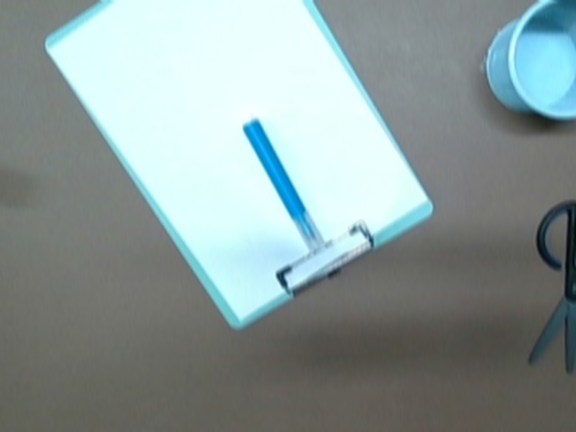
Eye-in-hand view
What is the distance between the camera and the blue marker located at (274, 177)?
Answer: 56.5 cm
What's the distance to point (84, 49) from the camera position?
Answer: 58.6 cm
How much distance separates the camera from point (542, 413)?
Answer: 57.7 cm
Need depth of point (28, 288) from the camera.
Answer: 62.4 cm
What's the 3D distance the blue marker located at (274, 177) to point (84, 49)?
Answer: 20.1 cm
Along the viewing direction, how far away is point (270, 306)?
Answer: 59.5 cm
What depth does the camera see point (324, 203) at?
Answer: 57.5 cm
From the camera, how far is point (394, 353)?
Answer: 58.8 cm
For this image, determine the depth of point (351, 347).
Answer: 59.3 cm
